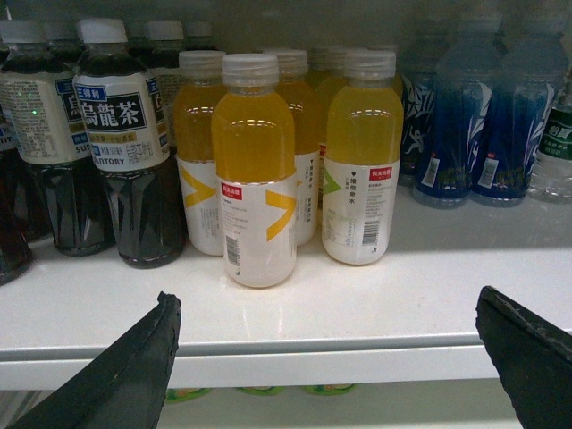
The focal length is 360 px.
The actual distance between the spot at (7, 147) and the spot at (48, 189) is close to 6 cm.
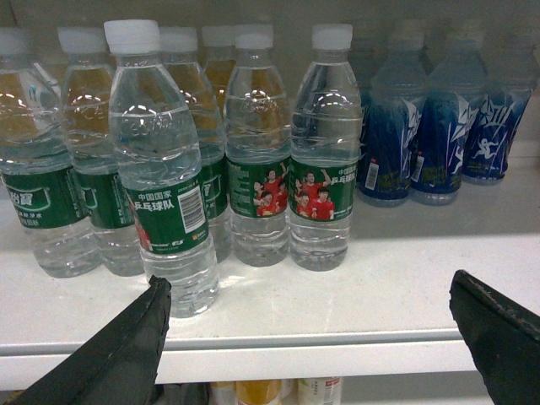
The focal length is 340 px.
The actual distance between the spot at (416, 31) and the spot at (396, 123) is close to 10 cm.
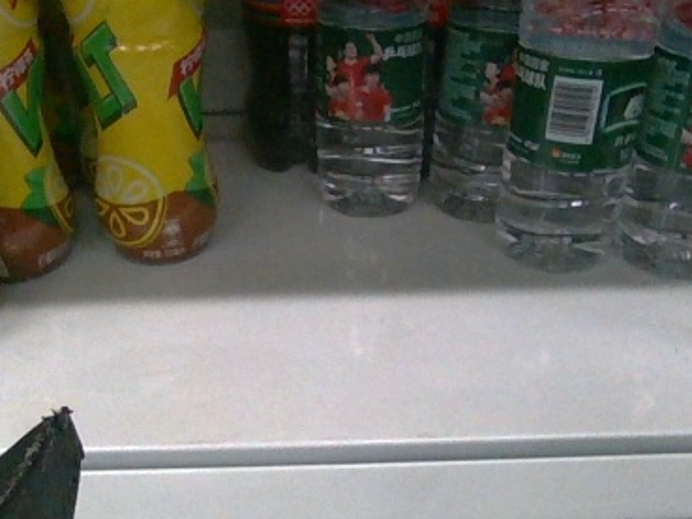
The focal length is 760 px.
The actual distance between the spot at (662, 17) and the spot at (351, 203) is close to 20 cm.
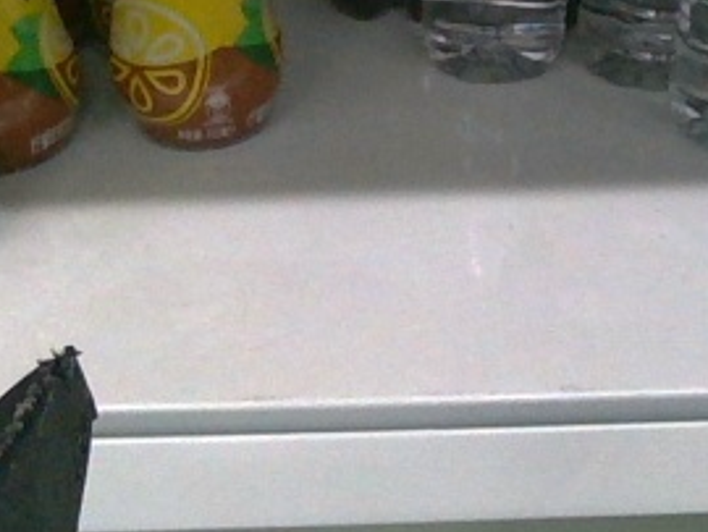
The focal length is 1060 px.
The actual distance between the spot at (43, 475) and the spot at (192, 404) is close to 21 cm.
